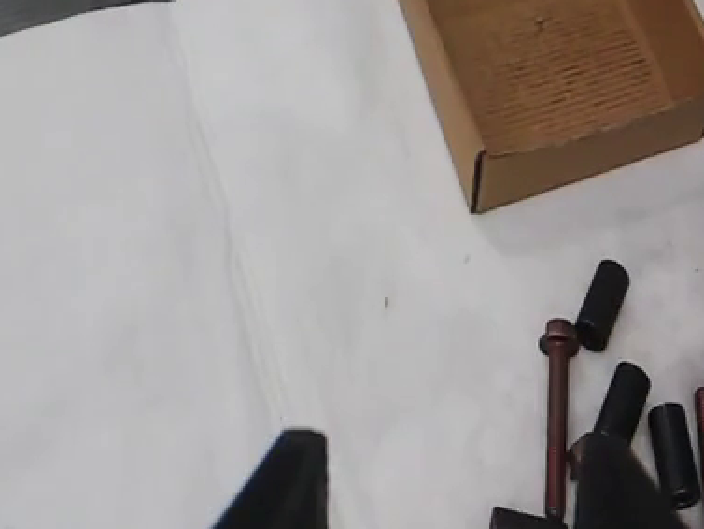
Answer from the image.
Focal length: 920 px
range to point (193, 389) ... 0.386 metres
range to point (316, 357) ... 0.390 metres
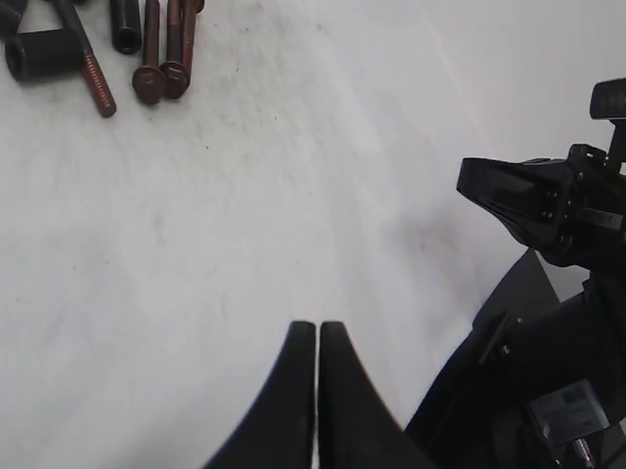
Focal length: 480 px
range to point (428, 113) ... 0.535 metres
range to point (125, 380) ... 0.195 metres
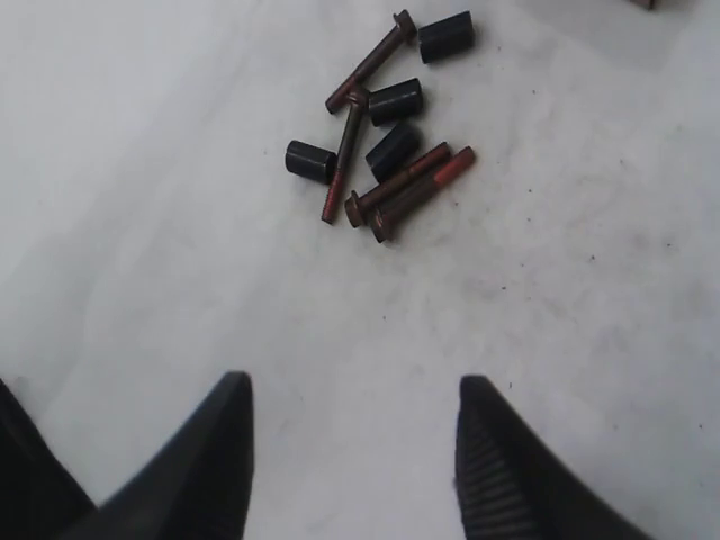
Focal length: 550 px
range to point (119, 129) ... 0.407 metres
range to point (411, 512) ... 0.296 metres
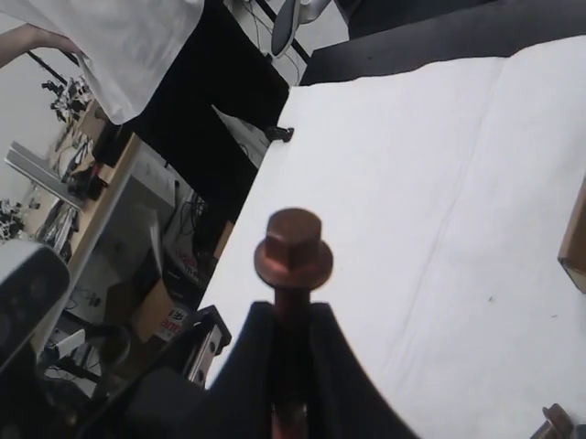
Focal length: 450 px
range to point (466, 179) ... 0.411 metres
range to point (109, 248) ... 1.698 metres
